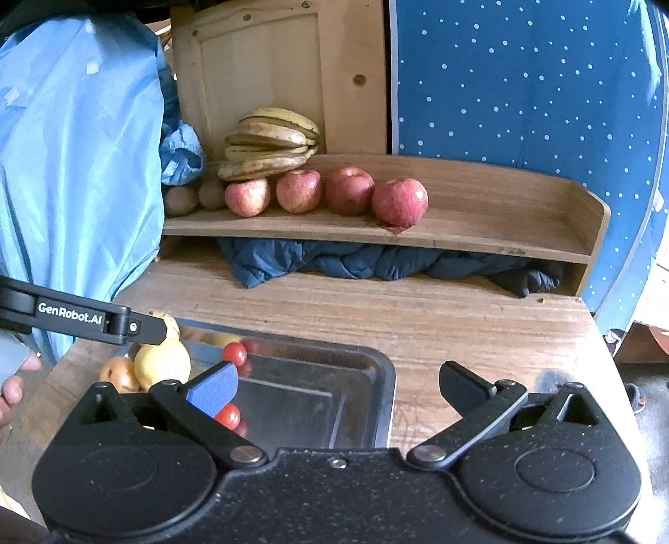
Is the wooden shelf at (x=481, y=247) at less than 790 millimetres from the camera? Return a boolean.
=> true
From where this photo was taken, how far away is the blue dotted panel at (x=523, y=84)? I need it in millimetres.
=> 282
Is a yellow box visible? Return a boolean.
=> false
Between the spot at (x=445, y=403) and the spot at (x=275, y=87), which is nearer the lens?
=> spot at (x=445, y=403)
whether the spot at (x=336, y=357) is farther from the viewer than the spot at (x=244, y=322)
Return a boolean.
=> false
